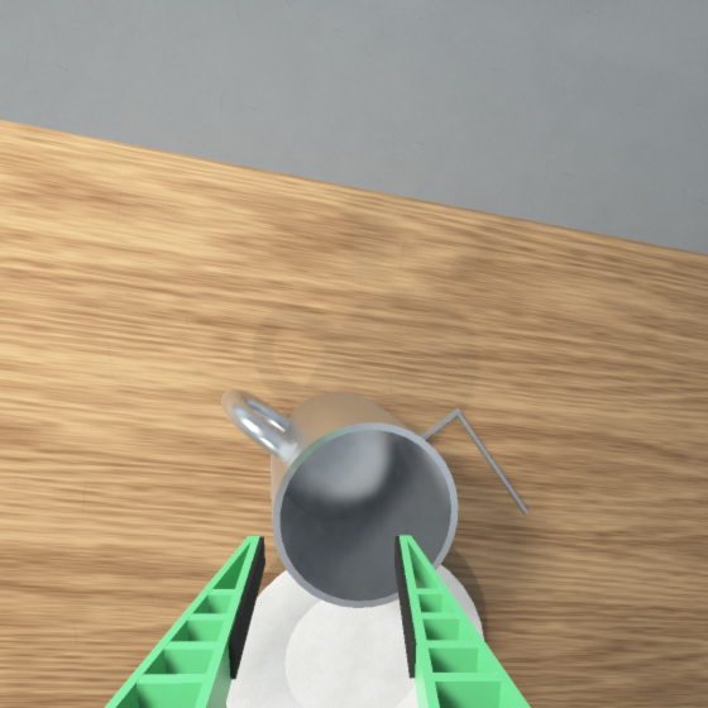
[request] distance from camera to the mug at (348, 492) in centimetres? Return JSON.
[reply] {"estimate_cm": 29.4}
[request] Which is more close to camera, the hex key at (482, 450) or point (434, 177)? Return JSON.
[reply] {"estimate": "hex key at (482, 450)"}
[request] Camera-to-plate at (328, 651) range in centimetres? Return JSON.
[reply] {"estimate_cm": 29.8}
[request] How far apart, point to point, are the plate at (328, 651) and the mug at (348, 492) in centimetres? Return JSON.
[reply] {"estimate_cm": 9.6}
